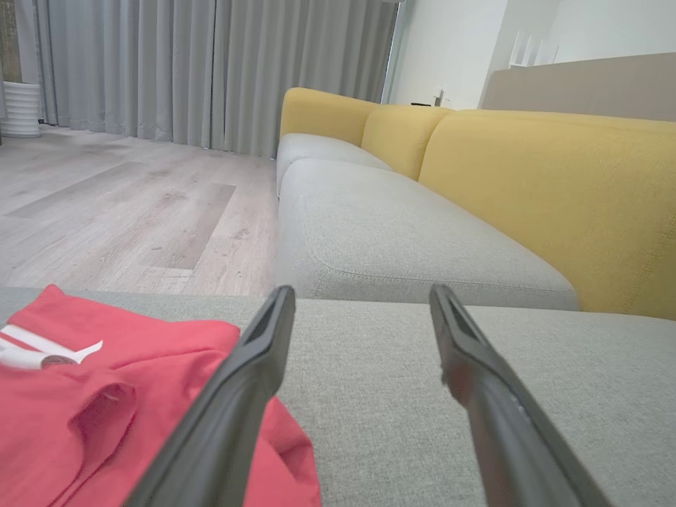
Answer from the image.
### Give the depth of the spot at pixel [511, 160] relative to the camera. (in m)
About 0.97 metres.

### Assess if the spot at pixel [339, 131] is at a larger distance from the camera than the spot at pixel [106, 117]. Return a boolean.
False

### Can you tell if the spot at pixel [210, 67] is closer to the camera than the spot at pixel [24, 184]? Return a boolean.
False

